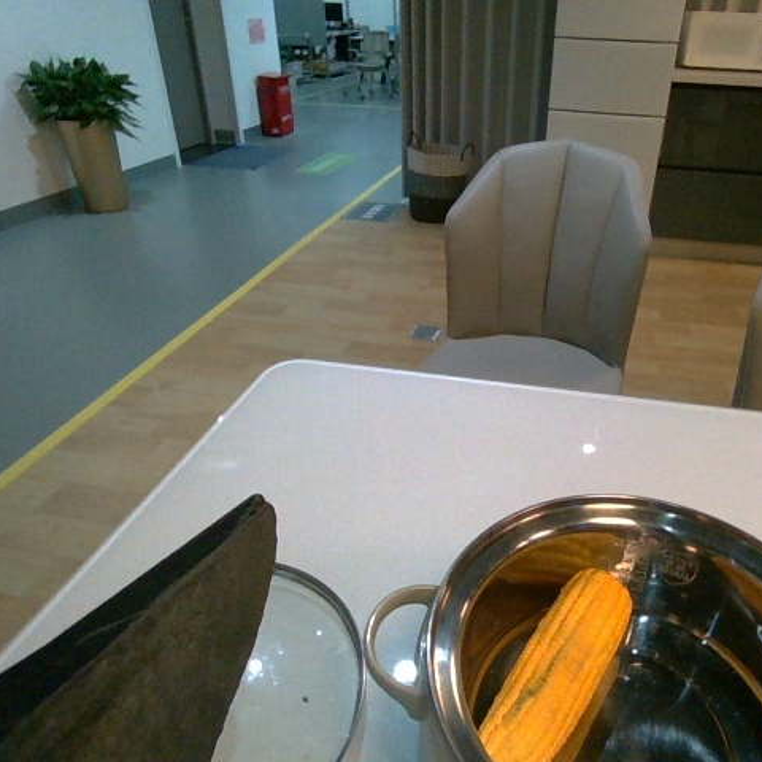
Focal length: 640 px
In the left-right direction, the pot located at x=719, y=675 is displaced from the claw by 147 millimeters right.
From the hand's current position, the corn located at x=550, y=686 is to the right.
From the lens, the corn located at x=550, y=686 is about 358 millimeters away.
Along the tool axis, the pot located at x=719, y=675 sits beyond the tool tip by 179 millimeters.
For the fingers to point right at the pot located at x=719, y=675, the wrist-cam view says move down.
